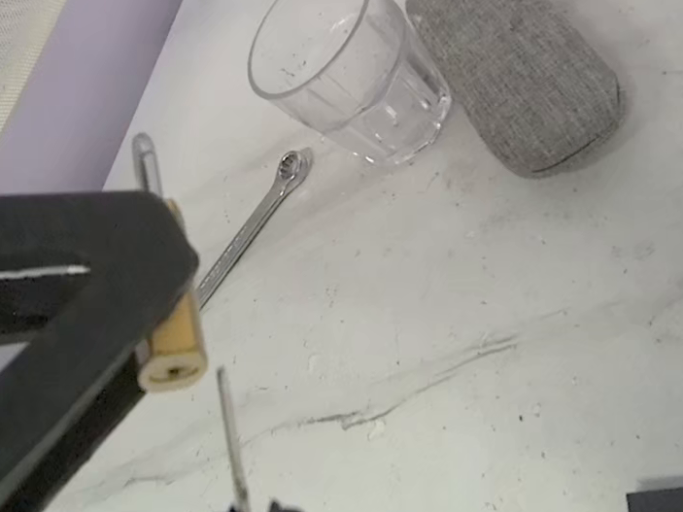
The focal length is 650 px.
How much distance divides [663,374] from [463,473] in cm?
8.5

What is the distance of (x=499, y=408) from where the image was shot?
0.292 metres

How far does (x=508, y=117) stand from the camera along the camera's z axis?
29.9 centimetres

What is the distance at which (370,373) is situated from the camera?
0.339m

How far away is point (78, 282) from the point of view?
97mm

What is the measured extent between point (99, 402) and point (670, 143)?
26.2 centimetres

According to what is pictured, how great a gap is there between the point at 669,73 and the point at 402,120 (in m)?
0.120

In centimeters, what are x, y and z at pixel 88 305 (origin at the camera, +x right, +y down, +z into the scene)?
(-3.8, 0.7, 9.4)

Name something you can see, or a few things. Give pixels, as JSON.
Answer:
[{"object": "key", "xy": [231, 447]}]

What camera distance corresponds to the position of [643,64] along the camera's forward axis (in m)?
0.308

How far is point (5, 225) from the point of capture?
9.1 centimetres

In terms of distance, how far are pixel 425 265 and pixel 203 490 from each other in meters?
0.174

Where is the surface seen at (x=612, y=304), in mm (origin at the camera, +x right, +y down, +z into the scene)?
(103, 16, 279)

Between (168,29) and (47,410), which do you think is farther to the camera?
(168,29)

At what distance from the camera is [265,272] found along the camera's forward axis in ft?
1.372

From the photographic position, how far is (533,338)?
29.5 cm

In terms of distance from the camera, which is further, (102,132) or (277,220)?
(102,132)

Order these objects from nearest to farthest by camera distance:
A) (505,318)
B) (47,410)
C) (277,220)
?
(47,410) → (505,318) → (277,220)
